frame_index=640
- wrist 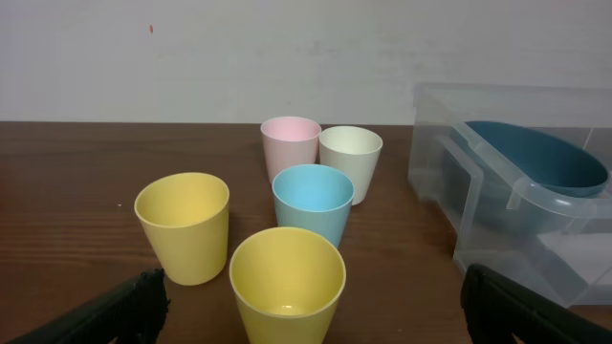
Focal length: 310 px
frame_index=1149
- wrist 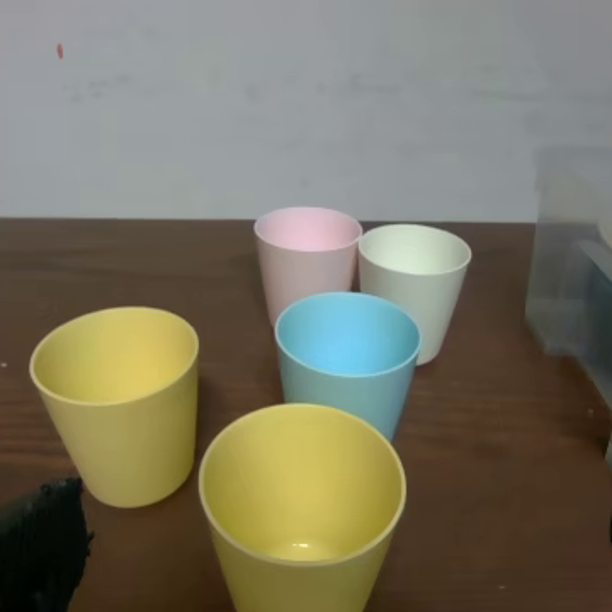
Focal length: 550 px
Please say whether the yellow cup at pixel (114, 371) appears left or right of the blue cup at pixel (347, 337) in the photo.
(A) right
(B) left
(B) left
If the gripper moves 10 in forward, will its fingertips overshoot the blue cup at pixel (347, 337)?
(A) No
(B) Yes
(B) Yes
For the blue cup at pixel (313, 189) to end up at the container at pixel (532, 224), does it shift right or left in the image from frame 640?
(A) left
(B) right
(B) right
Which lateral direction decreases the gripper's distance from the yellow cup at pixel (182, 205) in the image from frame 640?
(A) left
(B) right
(A) left
